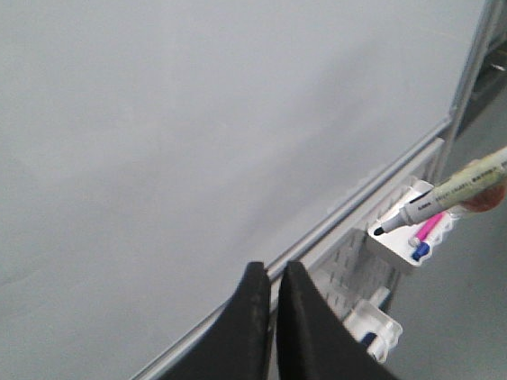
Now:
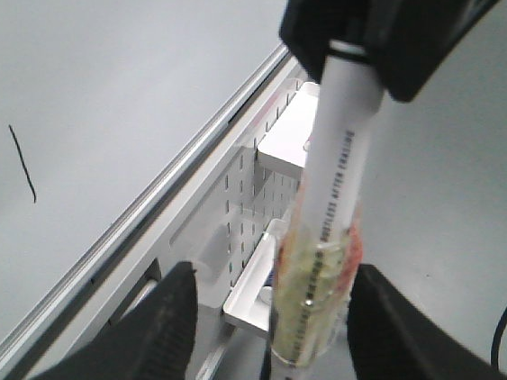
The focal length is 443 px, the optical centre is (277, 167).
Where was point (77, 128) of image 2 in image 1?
[266, 198]
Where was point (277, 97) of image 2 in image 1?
[394, 190]
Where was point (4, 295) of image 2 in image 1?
[193, 305]
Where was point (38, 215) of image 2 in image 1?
[227, 254]
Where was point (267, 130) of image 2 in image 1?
[378, 217]
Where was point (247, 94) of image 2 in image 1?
[373, 186]
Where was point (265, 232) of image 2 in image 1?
[353, 310]
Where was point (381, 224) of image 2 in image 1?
[465, 334]
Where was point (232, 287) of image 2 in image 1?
hidden
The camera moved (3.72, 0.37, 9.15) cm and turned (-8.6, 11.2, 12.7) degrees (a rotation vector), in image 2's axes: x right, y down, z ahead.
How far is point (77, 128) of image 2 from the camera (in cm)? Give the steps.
In image 1: (266, 198)
Lens distortion: small
Without the rotation = (266, 198) rotated by (8.6, -11.2, -12.7) degrees = (178, 143)
Shift in x = 178 - 77 = 101 px
Pixels from centre = 178 - 277 = -99 px
Depth = (focal length · move right - pixels from centre · move ahead) / shift = (443 · 3.72 - (-99) · 9.15) / 101 = (1647.96 - (-905.85)) / 101 = 2553.81 / 101 = 25.3 cm
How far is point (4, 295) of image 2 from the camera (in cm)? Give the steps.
In image 1: (193, 305)
Lens distortion: small
Without the rotation = (193, 305) rotated by (8.6, -11.2, -12.7) degrees = (131, 265)
Shift in x = 131 - 4 = 127 px
Pixels from centre = 131 - 277 = -146 px
Depth = (focal length · move right - pixels from centre · move ahead) / shift = (443 · 3.72 - (-146) · 9.15) / 127 = (1647.96 - (-1335.9)) / 127 = 2983.86 / 127 = 23.5 cm
